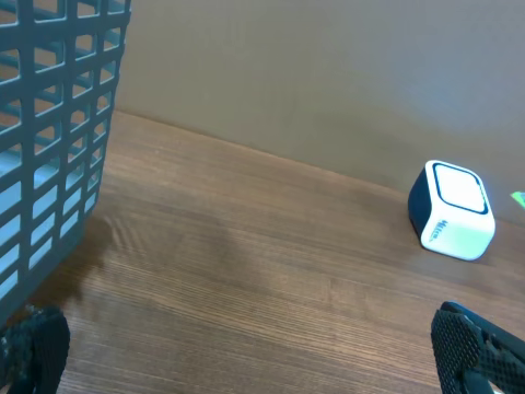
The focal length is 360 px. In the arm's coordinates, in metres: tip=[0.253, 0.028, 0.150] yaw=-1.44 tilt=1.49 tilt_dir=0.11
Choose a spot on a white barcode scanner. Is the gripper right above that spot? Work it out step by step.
White barcode scanner: pixel (452, 218)
Going straight down, the gripper lands: below the picture
Error right in the picture ≈ 0.294 m
Error up in the picture ≈ 0.313 m
Picture right, in the arm's axes = (cos(yaw), sin(yaw)) = (cos(-1.44), sin(-1.44)) = (0.130, -0.991)
Picture up, in the arm's axes = (-sin(yaw), cos(yaw)) = (0.991, 0.130)
Move = error right × picture right + error up × picture up = 0.294 × (0.130, -0.991) + 0.313 × (0.991, 0.130) = (0.348, -0.251) m
Goal = tip + move = (0.253, 0.028) + (0.348, -0.251) = (0.601, -0.223) m
Length of the move = √(0.348² + (-0.251)²) = 0.429 m
Lined up (within 0.02 m)? 0.429 ≥ 0.02, so no
